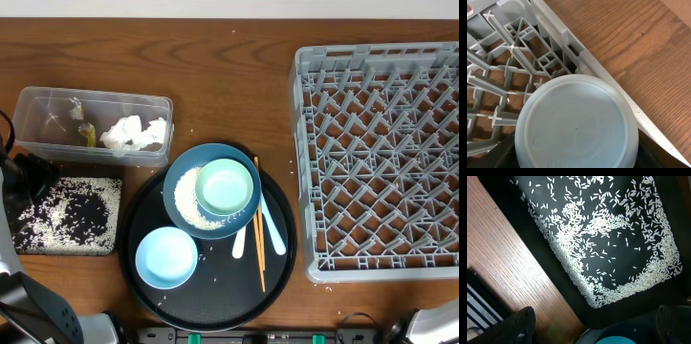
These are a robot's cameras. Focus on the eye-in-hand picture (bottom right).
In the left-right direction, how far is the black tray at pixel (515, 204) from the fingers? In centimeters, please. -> 10.5 cm to the left
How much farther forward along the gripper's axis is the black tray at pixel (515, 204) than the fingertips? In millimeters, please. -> 137 mm
